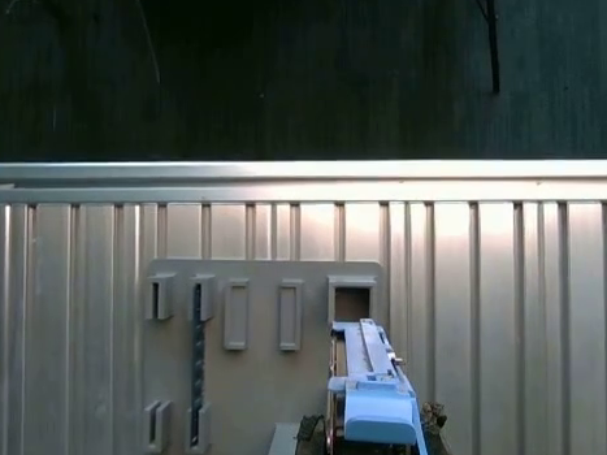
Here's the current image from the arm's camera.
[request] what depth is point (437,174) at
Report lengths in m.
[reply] Point (437,174) sits about 0.444 meters away.
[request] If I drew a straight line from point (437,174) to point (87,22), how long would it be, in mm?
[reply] About 1172 millimeters, straight-line.
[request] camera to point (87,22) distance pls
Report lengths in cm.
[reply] The camera is 129.9 centimeters from point (87,22).
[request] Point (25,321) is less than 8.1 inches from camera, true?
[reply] No.
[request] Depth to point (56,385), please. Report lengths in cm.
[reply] Approximately 46.6 centimeters.
